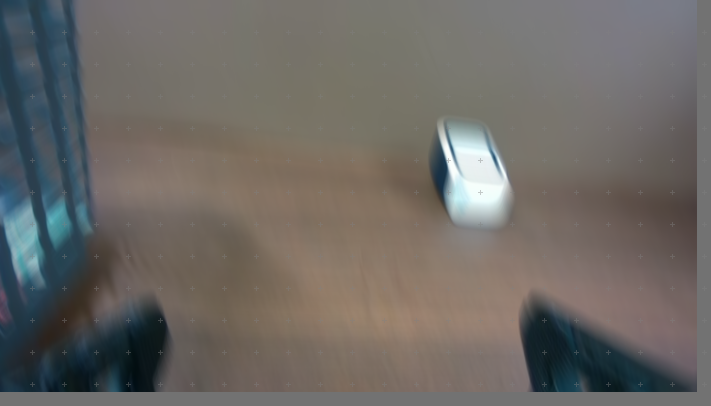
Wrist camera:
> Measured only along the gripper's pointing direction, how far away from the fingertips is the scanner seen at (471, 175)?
15.1 inches
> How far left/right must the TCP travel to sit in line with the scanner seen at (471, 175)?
6.6 inches right
